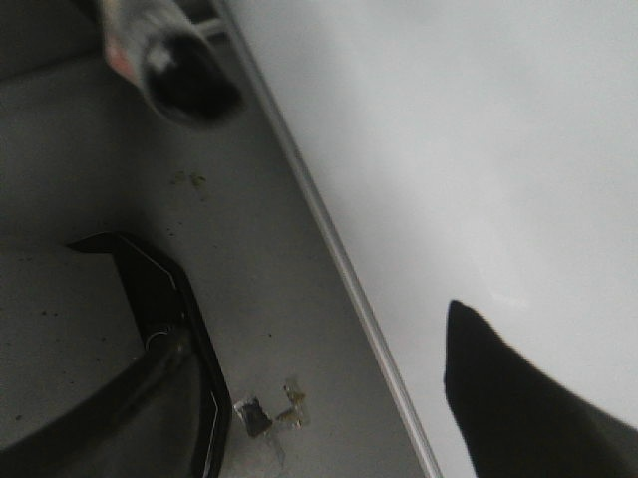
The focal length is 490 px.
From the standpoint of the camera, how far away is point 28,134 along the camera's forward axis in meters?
1.16

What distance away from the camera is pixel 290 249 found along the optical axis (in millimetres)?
1140

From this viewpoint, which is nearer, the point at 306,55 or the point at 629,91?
the point at 629,91

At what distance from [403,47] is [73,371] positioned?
58.0cm

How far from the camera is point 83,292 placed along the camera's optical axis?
75.2cm

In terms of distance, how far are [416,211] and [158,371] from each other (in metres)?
0.30

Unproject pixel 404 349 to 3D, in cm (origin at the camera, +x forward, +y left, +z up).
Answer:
(40.1, -7.2, -9.9)

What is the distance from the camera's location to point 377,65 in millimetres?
366

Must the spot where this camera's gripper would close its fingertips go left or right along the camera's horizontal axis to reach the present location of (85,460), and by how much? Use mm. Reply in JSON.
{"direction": "left", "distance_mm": 33}

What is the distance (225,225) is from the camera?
1.14 m

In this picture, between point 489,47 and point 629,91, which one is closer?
point 629,91

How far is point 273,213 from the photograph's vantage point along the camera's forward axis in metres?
1.16

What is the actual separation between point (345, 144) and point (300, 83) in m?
0.07

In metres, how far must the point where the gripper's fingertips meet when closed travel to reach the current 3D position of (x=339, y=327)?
1.00

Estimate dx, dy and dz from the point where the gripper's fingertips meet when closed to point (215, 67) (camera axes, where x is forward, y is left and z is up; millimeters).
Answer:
(25, 32, 78)

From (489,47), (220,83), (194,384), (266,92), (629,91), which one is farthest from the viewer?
(266,92)

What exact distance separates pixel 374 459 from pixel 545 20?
96.4 centimetres

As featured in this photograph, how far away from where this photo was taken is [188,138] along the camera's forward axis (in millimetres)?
1197

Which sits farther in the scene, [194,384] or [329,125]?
[329,125]

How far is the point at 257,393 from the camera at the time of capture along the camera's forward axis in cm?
104.6

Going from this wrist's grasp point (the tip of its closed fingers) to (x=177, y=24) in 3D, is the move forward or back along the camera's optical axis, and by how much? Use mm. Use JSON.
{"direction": "forward", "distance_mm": 30}

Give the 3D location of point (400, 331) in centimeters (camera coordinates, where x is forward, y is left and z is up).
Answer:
(40.1, -6.9, -8.4)

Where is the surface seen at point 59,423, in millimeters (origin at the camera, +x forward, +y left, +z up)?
(75, 39, -30)

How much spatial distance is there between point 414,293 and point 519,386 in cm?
30.4

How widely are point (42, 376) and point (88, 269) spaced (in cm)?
23.5

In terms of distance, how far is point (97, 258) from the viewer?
84.2 cm

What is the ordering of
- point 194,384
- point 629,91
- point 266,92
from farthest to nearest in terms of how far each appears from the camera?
point 266,92, point 629,91, point 194,384
